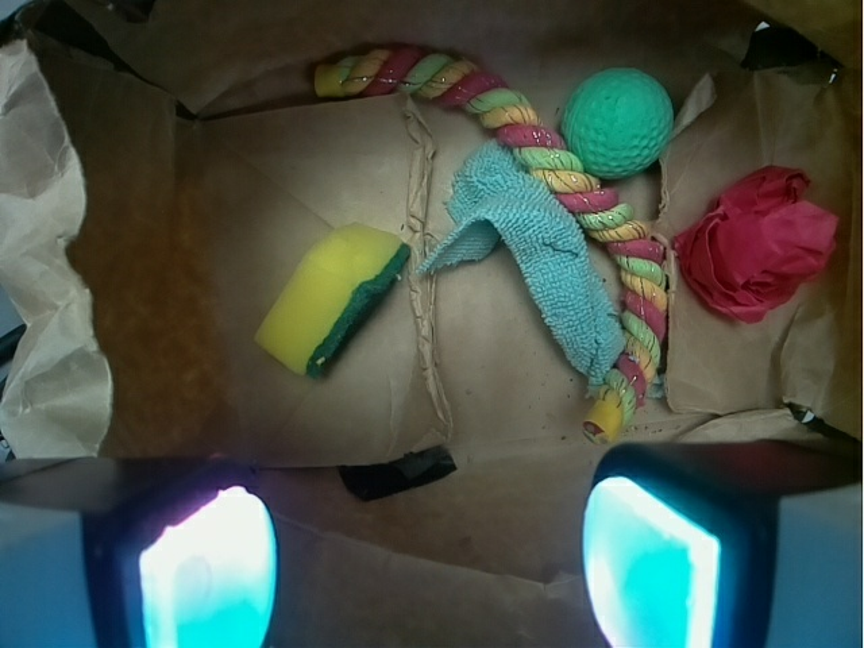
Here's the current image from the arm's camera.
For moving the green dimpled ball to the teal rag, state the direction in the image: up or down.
down
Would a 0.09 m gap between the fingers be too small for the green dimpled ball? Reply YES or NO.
NO
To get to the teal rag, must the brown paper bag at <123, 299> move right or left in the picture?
right
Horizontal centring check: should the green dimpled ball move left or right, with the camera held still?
left
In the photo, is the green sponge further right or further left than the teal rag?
left
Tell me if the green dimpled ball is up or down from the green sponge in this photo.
up
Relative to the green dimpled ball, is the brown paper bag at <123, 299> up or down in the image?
down
